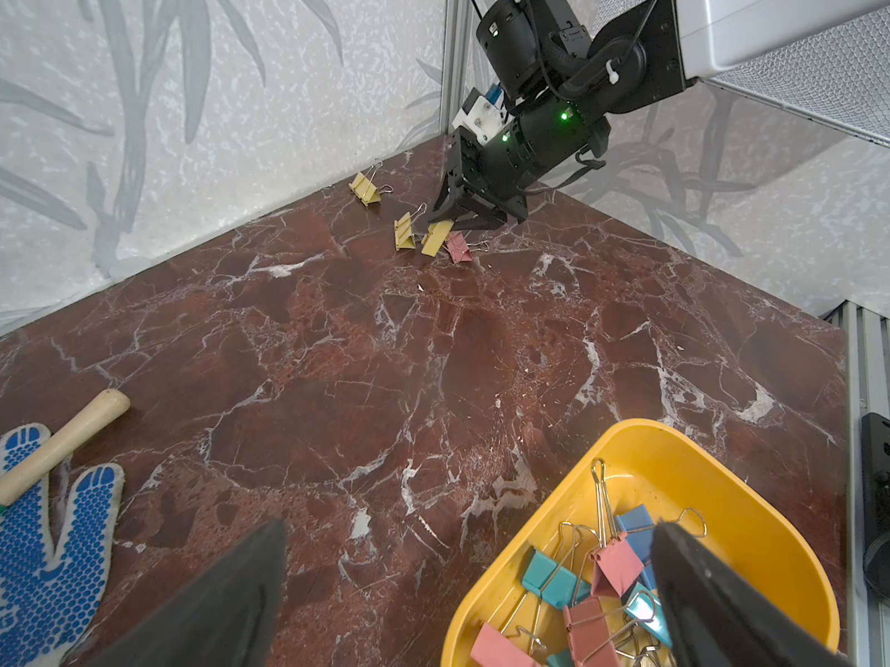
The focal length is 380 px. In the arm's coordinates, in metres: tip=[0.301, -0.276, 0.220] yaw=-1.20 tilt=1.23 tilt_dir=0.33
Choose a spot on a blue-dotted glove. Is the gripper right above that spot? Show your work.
Blue-dotted glove: at (24, 591)
Where the gripper would land: (429, 643)
Gap right in the picture ≈ -0.254 m
Gap up in the picture ≈ 0.021 m
Picture right, in the arm's axes = (cos(yaw), sin(yaw)) = (cos(-1.20), sin(-1.20)) = (0.362, -0.932)
Picture up, in the arm's axes = (-sin(yaw), cos(yaw)) = (0.932, 0.362)
Move = gap right · picture right + gap up · picture up = -0.254 · (0.362, -0.932) + 0.021 · (0.932, 0.362) = (-0.072, 0.244) m
New position = tip + move = (0.301, -0.276) + (-0.072, 0.244) = (0.229, -0.032) m
Length of the move = √((-0.072)² + 0.244²) = 0.254 m
Lined up (within 0.02 m)? 0.254 ≥ 0.02, so no
